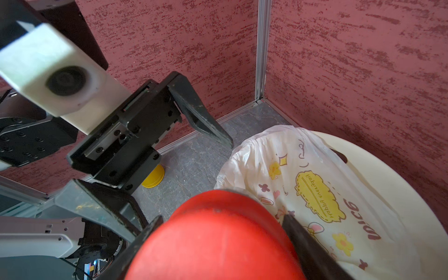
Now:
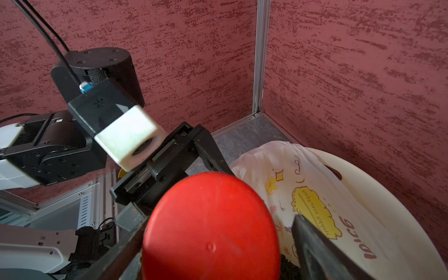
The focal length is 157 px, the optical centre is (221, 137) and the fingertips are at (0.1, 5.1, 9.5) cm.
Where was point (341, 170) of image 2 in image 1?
[346, 153]
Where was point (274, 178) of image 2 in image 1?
[278, 163]
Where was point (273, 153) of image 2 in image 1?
[276, 137]
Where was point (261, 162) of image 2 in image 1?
[264, 146]
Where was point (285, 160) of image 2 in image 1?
[289, 144]
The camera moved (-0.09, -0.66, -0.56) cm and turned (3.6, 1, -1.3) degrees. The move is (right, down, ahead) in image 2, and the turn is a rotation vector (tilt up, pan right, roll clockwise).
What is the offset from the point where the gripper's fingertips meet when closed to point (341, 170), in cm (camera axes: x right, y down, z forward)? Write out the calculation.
In image 1: (346, 153)
Lens distortion: small
With the camera's turn undone = (346, 153) rotated by (-3.6, -1, 1.3) degrees = (342, 166)
Parallax in y = 166 − 170 = -4 px, too small to triangulate
Estimated depth ≈ 25.4 cm
Right of the camera ≈ 19.4 cm
Down from the camera ≈ 5.1 cm
Offset = (right, down, depth) − fingertips = (19.4, 5.1, 25.4) − (0.1, 5.1, 9.5) = (19.3, 0.0, 15.9) cm
Between the fingers? no
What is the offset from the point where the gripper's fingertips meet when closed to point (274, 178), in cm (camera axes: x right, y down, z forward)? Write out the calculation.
In image 1: (278, 163)
Lens distortion: small
With the camera's turn undone = (278, 163) rotated by (-3.6, -1, 1.3) degrees = (275, 174)
Parallax in y = 174 − 178 = -4 px, too small to triangulate
Estimated depth ≈ 29.2 cm
Right of the camera ≈ 10.0 cm
Down from the camera ≈ 7.2 cm
Offset = (right, down, depth) − fingertips = (10.0, 7.2, 29.2) − (0.1, 5.1, 9.5) = (9.9, 2.1, 19.7) cm
Between the fingers? no
